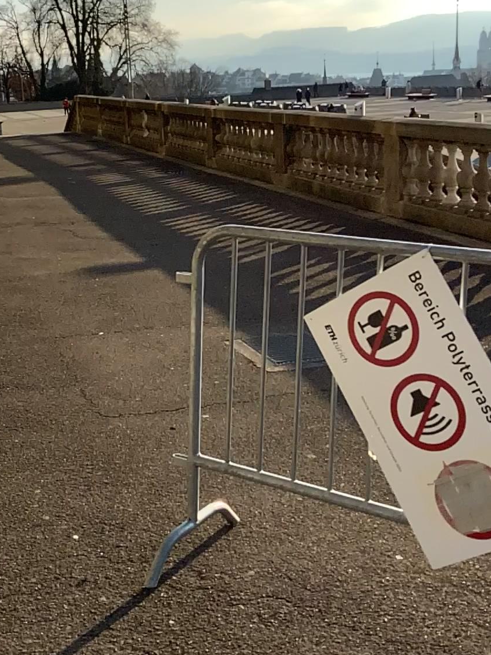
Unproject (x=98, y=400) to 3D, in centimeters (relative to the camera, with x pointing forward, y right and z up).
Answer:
(456, -73, -36)

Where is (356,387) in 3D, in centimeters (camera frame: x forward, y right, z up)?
(270, 32, -17)

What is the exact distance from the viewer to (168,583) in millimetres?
2976

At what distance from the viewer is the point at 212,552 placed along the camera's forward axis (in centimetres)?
317

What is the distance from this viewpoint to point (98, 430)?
13.8ft

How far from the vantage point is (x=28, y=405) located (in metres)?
4.49

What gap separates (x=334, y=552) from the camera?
3202 mm

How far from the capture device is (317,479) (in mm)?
3770

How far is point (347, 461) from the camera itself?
12.9 feet

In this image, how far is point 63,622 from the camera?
277 cm

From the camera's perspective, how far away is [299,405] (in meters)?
4.41
